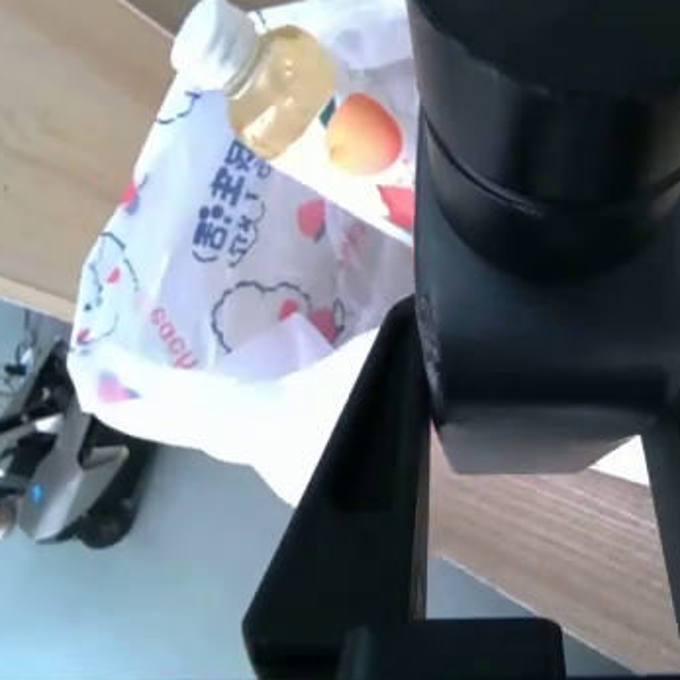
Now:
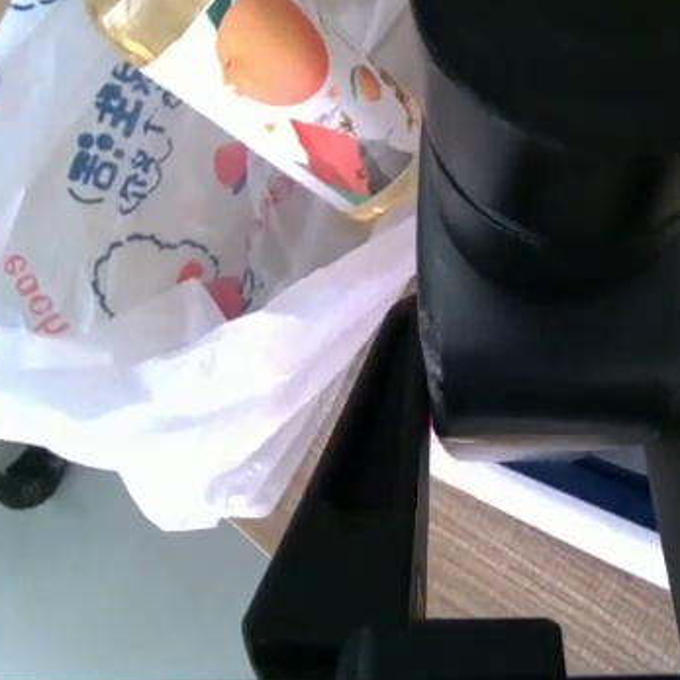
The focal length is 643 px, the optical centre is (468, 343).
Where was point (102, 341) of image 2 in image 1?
[227, 370]
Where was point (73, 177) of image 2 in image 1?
[196, 242]
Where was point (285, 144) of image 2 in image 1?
[372, 203]
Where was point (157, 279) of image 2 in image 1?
[264, 316]
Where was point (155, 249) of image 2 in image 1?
[258, 293]
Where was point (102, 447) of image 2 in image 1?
[267, 441]
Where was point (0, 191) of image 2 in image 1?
[153, 259]
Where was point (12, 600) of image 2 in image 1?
[101, 633]
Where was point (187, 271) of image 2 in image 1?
[286, 308]
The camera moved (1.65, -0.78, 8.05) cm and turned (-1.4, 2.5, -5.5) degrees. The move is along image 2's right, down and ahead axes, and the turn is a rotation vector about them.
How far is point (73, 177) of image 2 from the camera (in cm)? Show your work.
Match in image 1: (196, 242)
Lens distortion: small
Without the rotation = (196, 242) rotated by (1.4, -2.5, 5.5) degrees = (173, 196)
Disparity in x = 173 - 73 = 100 px
Pixels from centre = 173 - 468 = -295 px
Depth = (focal length * move right - pixels from centre * move ahead) / disparity = (643 * 1.65 - (-295) * 8.05) / 100 = (1060.95 - (-2374.75)) / 100 = 3435.7 / 100 = 34.4 cm
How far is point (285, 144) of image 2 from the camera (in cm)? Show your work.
Match in image 1: (372, 203)
Lens distortion: small
Without the rotation = (372, 203) rotated by (1.4, -2.5, 5.5) degrees = (357, 175)
Disparity in x = 357 - 285 = 72 px
Pixels from centre = 357 - 468 = -111 px
Depth = (focal length * move right - pixels from centre * move ahead) / disparity = (643 * 1.65 - (-111) * 8.05) / 72 = (1060.95 - (-893.55)) / 72 = 1954.5 / 72 = 27.1 cm
